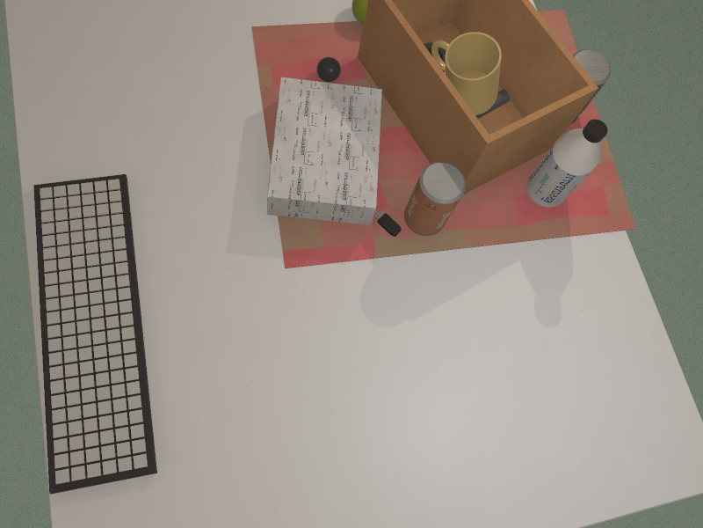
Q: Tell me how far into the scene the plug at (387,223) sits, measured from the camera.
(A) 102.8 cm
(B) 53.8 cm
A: A
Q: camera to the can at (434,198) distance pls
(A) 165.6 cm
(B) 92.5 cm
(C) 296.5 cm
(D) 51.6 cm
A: B
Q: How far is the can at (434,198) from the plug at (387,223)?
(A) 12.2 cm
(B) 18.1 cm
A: A
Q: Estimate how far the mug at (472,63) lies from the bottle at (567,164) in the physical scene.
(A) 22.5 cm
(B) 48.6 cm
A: A
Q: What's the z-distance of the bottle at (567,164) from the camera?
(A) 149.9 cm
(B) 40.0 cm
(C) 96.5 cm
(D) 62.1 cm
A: C
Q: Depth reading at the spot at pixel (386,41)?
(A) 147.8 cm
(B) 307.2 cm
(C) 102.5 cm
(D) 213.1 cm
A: C
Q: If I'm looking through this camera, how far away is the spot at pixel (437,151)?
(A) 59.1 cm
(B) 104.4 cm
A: B
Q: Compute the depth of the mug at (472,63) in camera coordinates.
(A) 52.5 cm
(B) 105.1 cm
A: B
